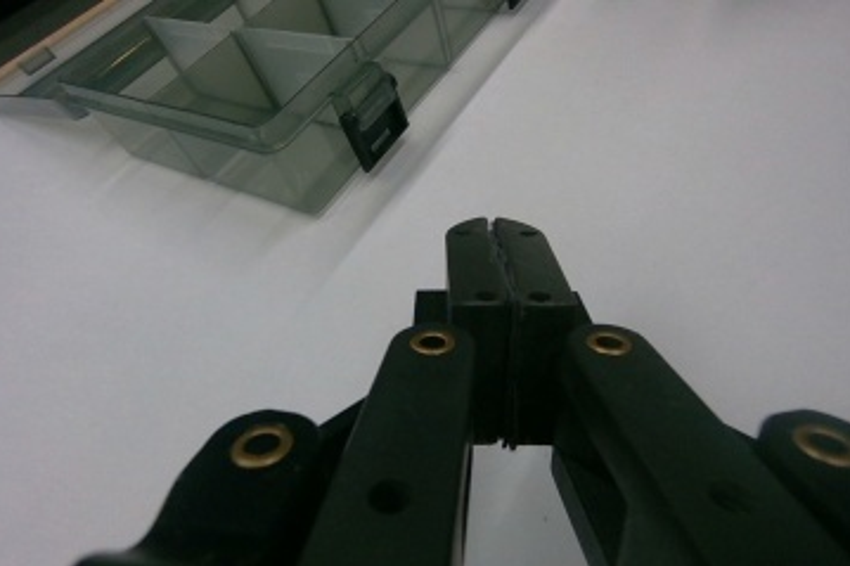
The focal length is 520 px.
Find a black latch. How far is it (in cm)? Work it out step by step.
Pixel: (368, 103)
Edges: (356, 77), (390, 145)
Apparent span = sqrt((390 - 356)**2 + (145 - 77)**2) = 76 px
True span ~ 2.8 cm
Distance = focal length * true span / apparent span = 520 * 2.8 / 76 = 19.2 cm
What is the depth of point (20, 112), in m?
0.291
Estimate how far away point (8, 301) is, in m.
0.199
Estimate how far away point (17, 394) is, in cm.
16.9
